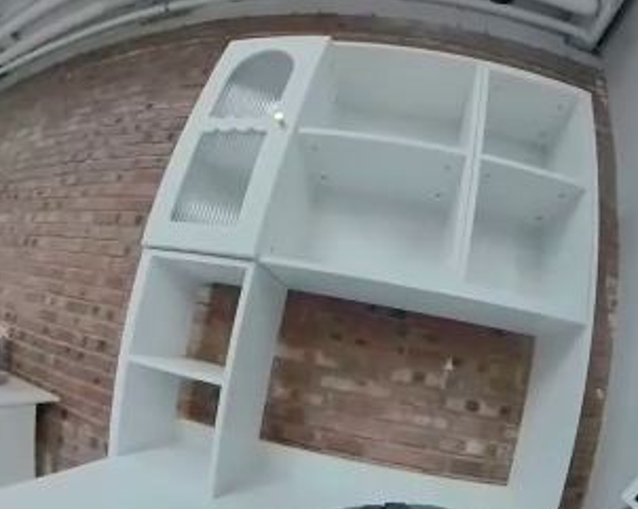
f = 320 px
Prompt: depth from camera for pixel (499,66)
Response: 29.2 inches.

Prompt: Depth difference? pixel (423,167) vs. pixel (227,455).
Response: 6.7 inches.

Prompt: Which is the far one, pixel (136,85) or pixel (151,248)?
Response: Pixel (136,85).

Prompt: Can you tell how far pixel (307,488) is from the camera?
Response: 25.5 inches.

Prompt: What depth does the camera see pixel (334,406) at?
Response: 32.7 inches.

